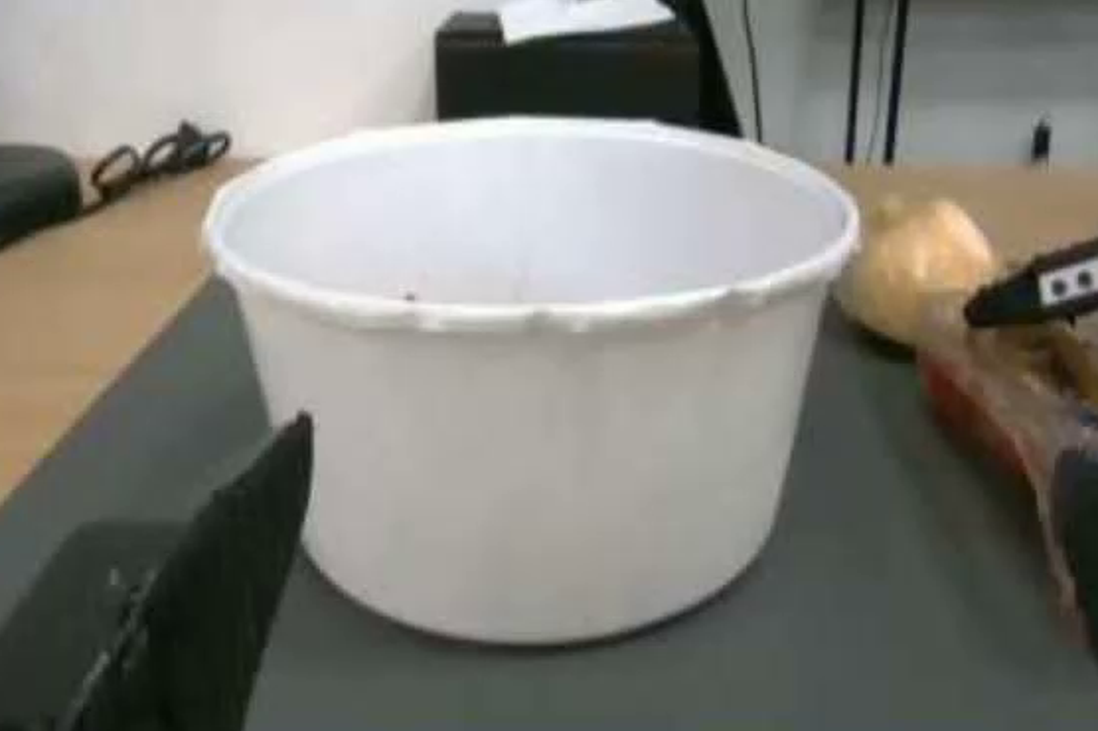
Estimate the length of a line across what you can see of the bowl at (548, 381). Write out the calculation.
Actual size ≈ 17.8 cm
Edges: (259, 381), (806, 381)
Size in the image = 806 − 259 = 547 px
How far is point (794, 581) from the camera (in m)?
0.354
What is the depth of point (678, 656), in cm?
32.0
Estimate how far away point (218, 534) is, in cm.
10.2
